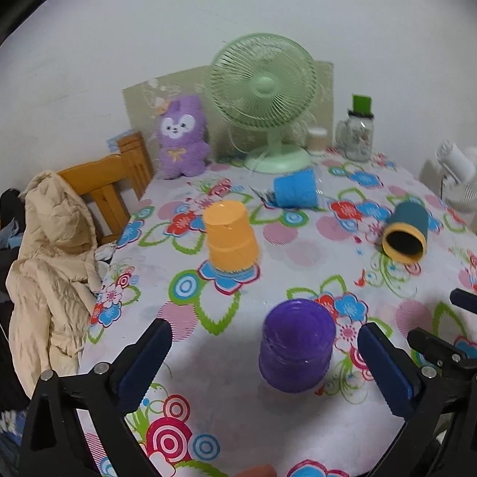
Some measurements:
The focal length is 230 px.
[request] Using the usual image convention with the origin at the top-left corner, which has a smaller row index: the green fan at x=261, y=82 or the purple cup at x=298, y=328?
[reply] the green fan
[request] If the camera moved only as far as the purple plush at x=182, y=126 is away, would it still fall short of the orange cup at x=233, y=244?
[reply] no
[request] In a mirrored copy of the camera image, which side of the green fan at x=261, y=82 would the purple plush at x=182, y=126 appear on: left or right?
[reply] right
